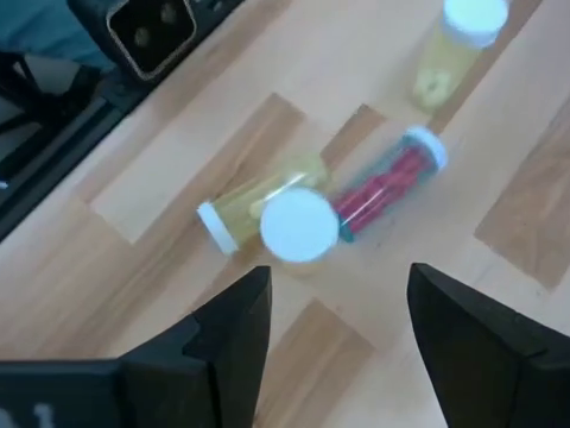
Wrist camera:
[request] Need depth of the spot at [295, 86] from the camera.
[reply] Its depth is about 0.218 m.
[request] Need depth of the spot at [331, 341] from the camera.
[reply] Its depth is about 0.180 m.
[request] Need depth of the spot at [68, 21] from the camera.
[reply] Its depth is about 0.495 m.
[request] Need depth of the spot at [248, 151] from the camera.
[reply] Its depth is about 0.209 m.
